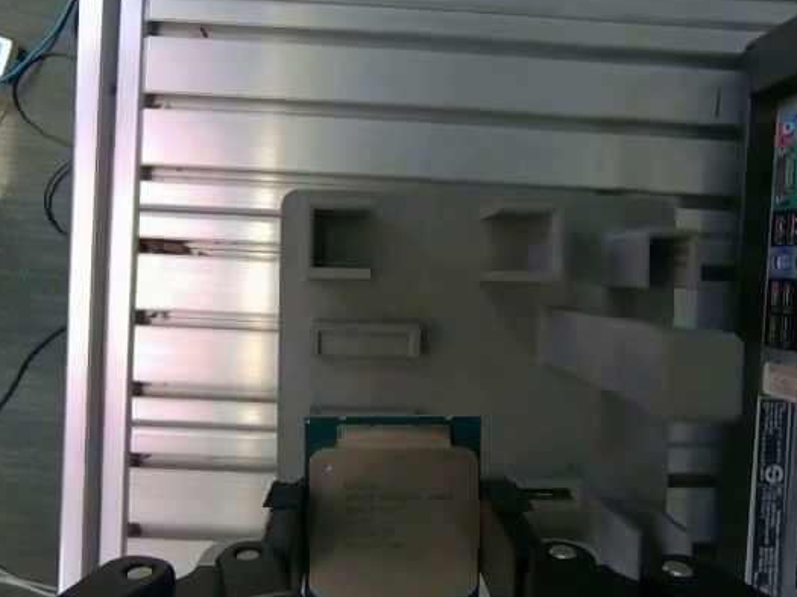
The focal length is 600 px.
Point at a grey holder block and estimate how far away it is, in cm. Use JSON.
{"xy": [680, 374], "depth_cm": 19.0}
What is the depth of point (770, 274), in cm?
31.8
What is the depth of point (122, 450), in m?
0.33
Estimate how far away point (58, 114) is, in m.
1.15
